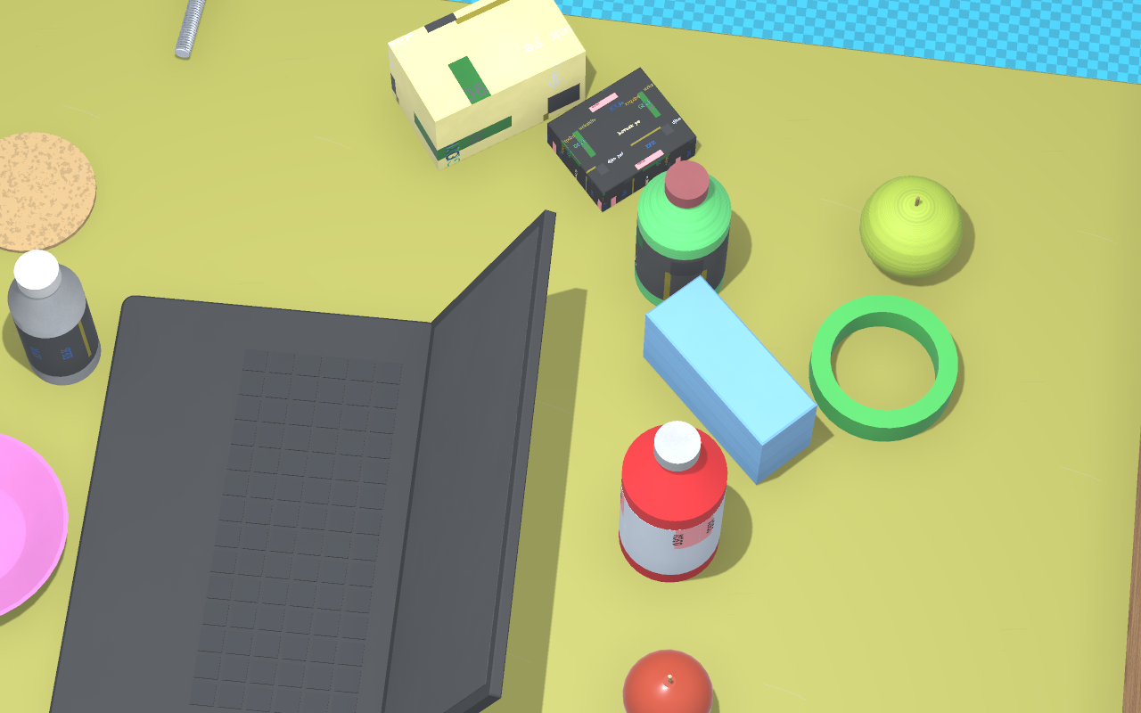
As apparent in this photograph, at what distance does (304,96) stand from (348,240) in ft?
0.407

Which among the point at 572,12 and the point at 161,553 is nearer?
the point at 161,553

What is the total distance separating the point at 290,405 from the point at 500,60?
290mm

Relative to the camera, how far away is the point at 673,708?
2.017 metres

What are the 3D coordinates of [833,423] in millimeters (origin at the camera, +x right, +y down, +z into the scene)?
(184, 47, 2159)

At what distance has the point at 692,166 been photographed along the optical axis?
6.843 feet

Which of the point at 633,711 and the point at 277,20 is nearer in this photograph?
the point at 633,711

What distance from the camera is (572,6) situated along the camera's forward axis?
3.158 m

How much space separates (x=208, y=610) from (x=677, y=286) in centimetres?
39.6

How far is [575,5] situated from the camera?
124.37 inches

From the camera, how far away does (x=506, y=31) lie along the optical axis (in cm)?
220.5

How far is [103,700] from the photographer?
2059 millimetres

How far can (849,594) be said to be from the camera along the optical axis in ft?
6.908

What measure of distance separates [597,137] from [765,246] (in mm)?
144

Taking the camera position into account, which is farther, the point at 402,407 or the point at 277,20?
the point at 277,20

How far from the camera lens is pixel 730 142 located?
7.392ft

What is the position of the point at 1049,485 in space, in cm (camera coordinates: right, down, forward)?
(33.3, 9.0, 214.0)
